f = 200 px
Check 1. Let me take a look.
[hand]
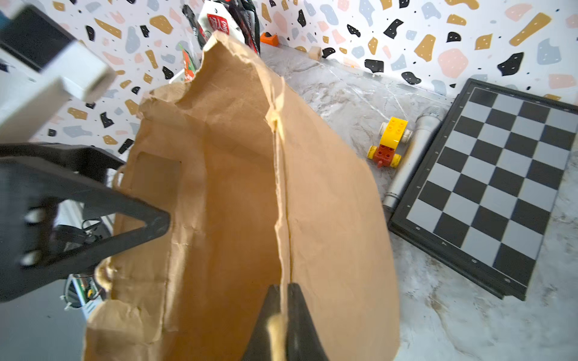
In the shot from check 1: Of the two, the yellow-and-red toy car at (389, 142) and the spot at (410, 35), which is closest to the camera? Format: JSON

{"value": "yellow-and-red toy car at (389, 142)"}

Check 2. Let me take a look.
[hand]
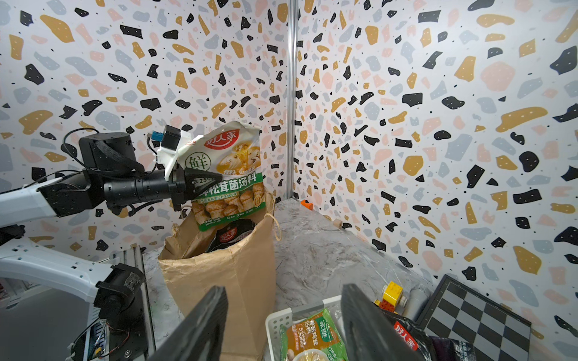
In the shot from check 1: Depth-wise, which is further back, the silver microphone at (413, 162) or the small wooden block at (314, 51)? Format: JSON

{"value": "small wooden block"}

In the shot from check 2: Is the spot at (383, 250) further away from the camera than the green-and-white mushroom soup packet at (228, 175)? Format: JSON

{"value": true}

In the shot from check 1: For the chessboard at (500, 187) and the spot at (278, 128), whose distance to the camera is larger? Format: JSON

{"value": "chessboard at (500, 187)"}

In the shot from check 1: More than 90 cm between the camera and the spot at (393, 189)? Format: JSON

{"value": false}

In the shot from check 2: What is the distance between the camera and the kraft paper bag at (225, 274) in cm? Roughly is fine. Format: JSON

{"value_cm": 36}

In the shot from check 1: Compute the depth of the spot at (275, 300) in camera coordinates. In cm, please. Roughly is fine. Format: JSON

{"value_cm": 8}

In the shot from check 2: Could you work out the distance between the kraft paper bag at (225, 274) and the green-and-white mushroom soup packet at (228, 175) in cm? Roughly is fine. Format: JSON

{"value_cm": 19}

